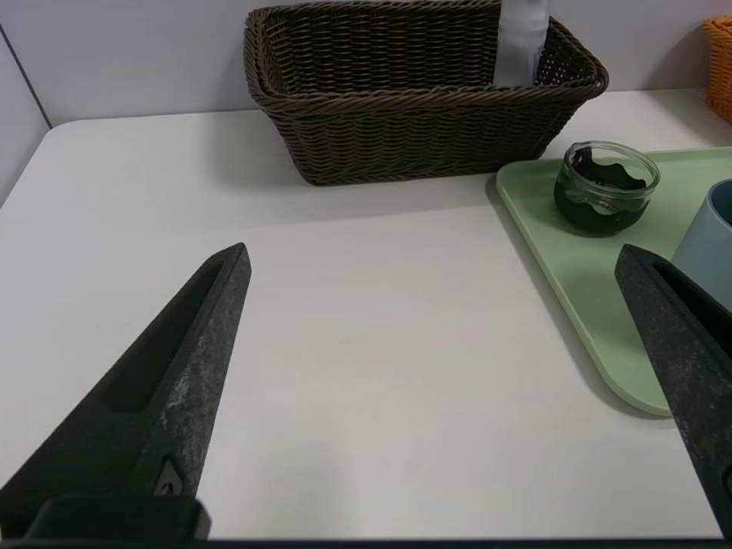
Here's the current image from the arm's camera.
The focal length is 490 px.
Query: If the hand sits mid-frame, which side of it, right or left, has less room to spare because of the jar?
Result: Right
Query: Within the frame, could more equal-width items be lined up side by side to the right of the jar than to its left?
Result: No
